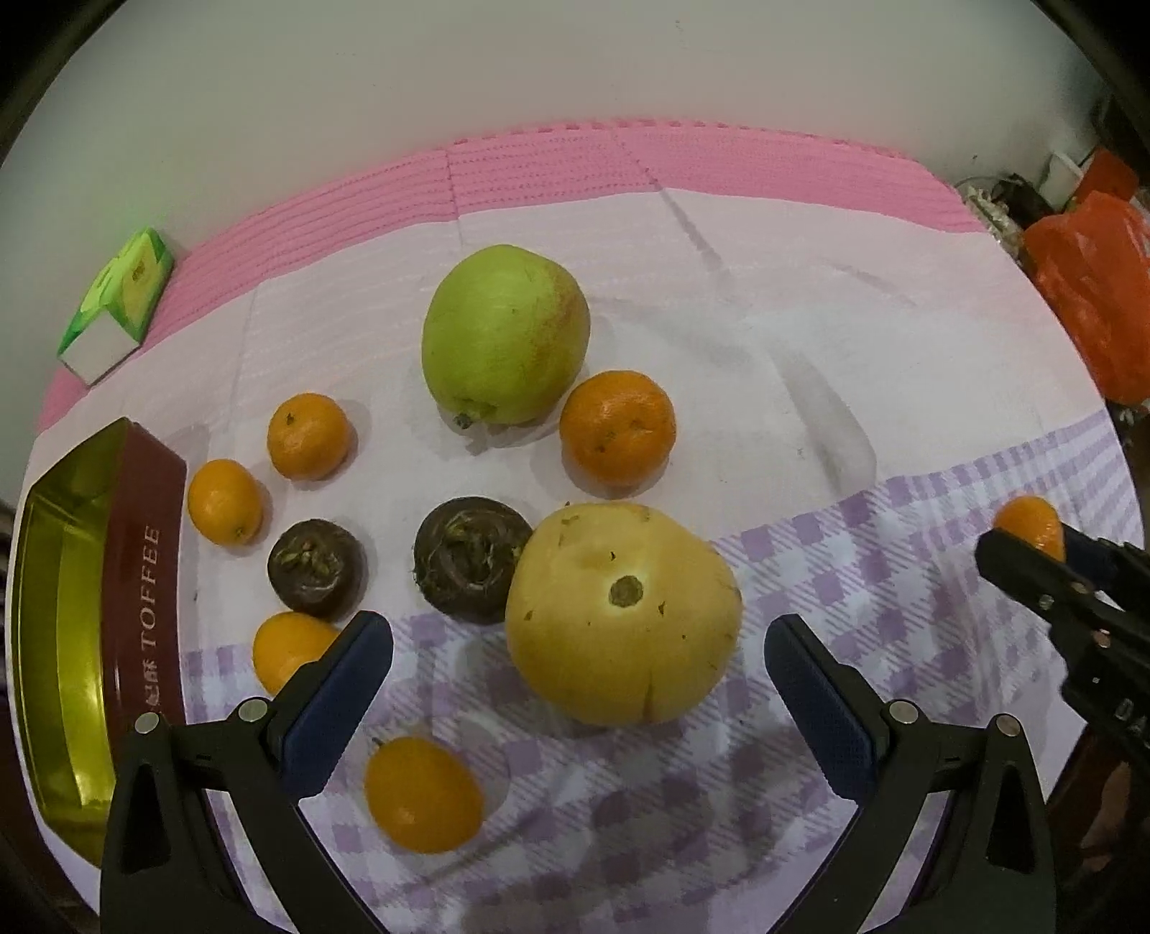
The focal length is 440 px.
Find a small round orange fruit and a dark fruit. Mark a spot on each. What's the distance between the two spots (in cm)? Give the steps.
Small round orange fruit: pixel (617, 423), depth ≈ 14.4 cm
Dark fruit: pixel (468, 543), depth ≈ 13.6 cm
Gap across the image ≈ 6.1 cm
Depth gap = 14.4 - 13.6 = 0.8 cm
Straight-line distance = √(gap across the image² + depth gap²) = √(6.1² + 0.8²) = 6.2 cm
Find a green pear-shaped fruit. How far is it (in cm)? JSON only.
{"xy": [509, 322], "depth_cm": 13.4}
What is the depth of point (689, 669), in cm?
9.8
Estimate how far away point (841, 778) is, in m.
0.06
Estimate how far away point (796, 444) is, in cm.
17.7
